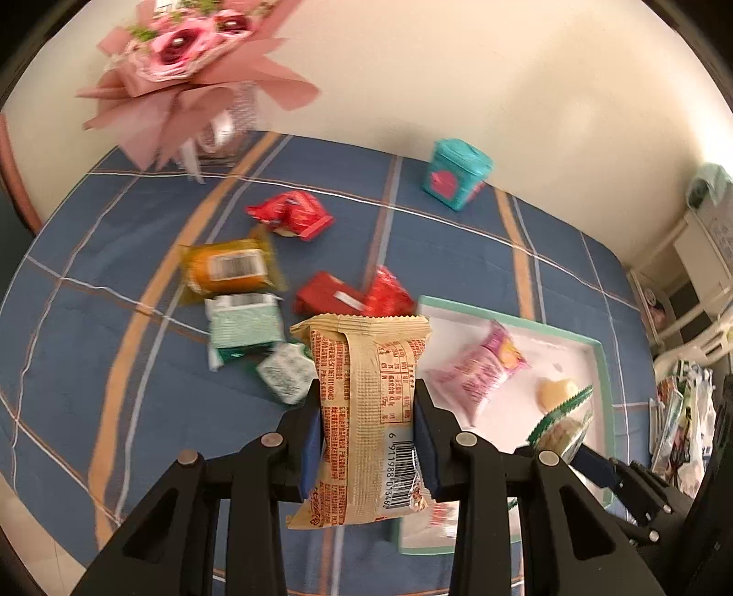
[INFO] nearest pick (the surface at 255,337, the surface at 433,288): The surface at 255,337.
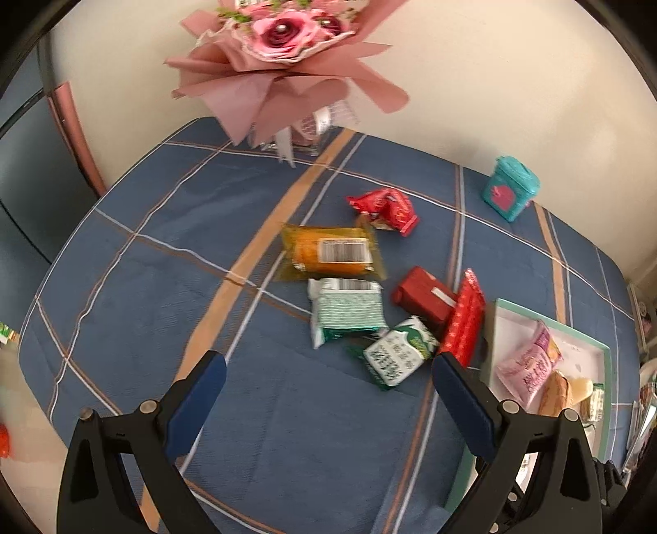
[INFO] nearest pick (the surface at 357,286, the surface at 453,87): The surface at 357,286.
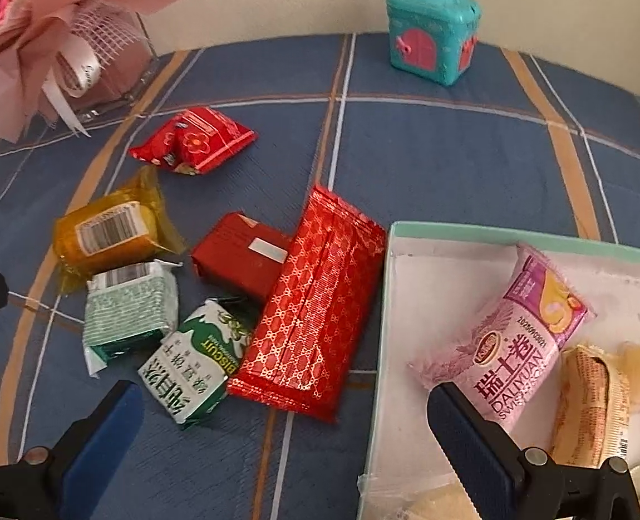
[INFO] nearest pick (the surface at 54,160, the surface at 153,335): The surface at 153,335.
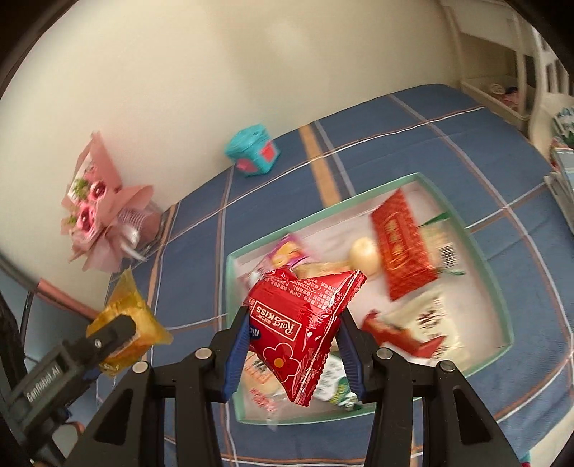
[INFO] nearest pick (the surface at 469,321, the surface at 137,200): The surface at 469,321.
